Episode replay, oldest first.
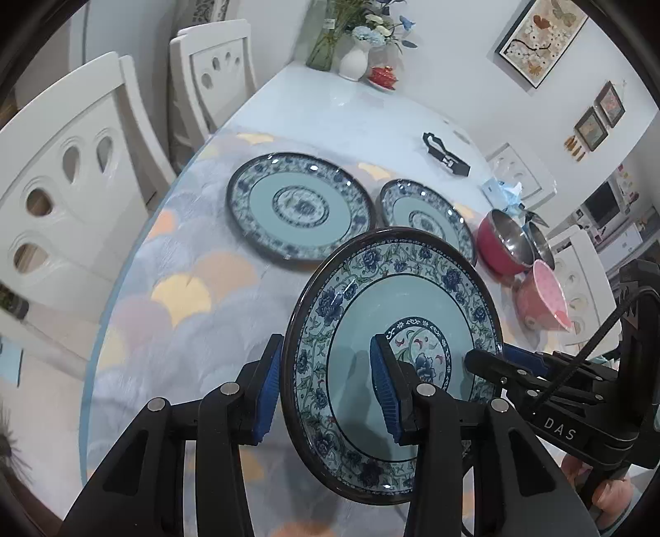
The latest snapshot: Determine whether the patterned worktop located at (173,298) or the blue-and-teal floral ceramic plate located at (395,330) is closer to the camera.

blue-and-teal floral ceramic plate

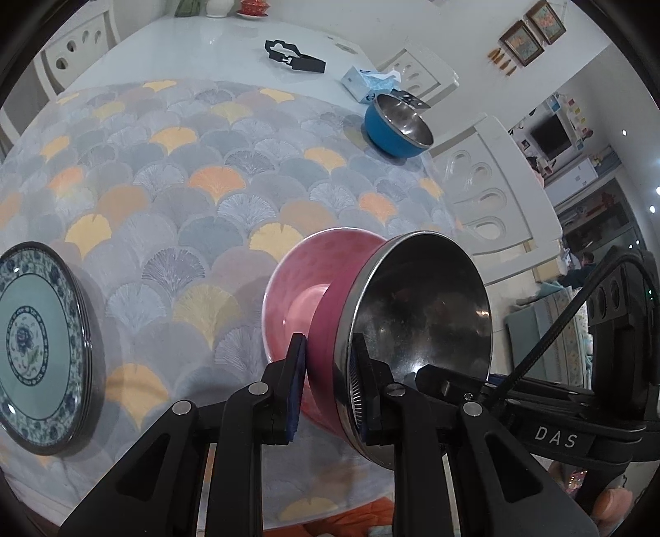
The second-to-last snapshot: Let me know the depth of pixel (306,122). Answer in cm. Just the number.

41.4

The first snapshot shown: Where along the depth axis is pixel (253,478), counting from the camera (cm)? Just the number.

13.9

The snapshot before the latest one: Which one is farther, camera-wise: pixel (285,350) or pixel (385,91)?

pixel (385,91)

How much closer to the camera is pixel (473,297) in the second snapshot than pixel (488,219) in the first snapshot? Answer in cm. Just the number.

19.1

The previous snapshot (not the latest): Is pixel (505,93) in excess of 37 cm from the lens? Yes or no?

Yes.

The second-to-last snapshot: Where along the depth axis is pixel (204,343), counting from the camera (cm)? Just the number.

18.1

